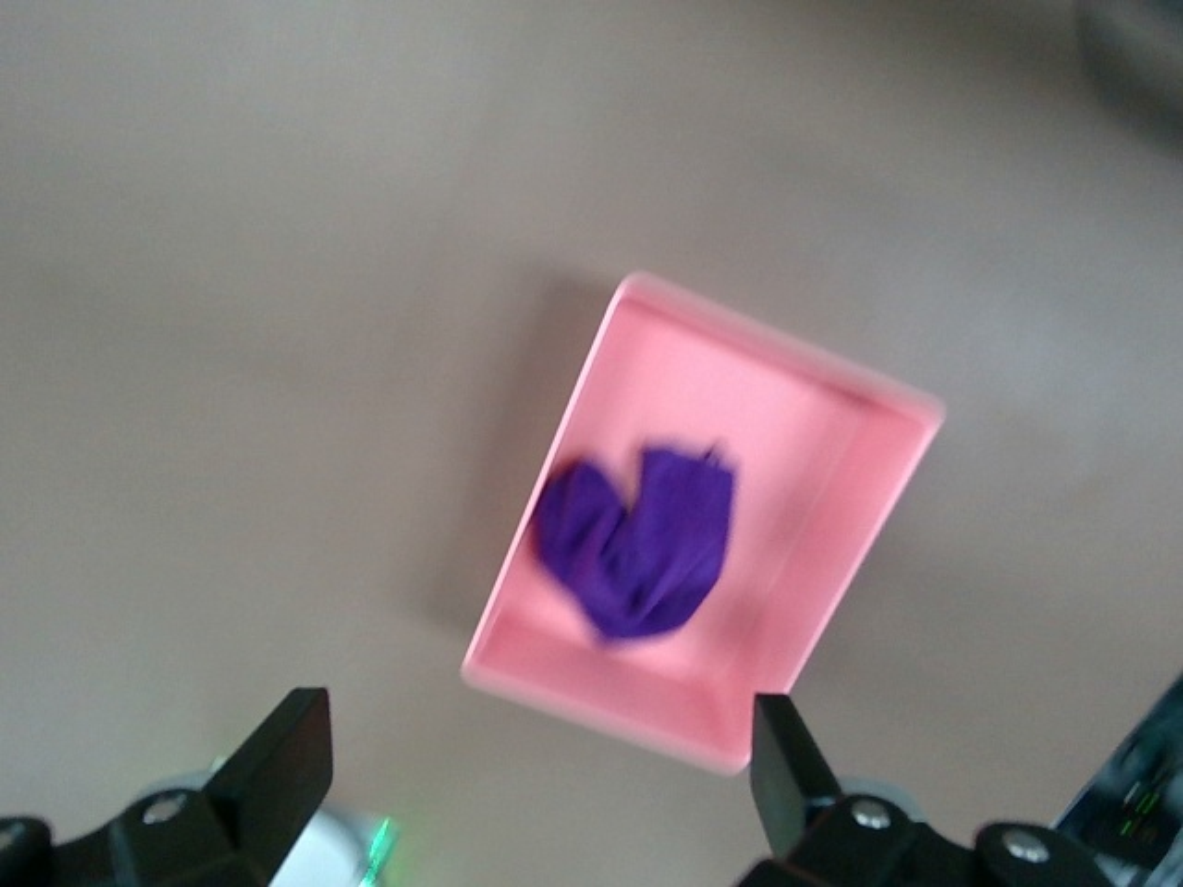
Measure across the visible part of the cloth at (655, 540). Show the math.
Real span ≈ 16.1 cm
Opposite edges: (541, 563), (729, 526)
Apparent span = √((729 - 541)² + (563 - 526)²) = 192 px
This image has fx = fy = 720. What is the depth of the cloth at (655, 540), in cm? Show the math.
Distance from the camera = focal length × real span / apparent span = 720 × 16.1 / 192 = 60.4 cm
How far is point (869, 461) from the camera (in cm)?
55.7
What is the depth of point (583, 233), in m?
0.554
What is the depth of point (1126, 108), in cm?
52.6
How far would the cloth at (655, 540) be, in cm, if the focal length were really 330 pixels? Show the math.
Distance from the camera = focal length × real span / apparent span = 330 × 16.1 / 192 = 27.7 cm
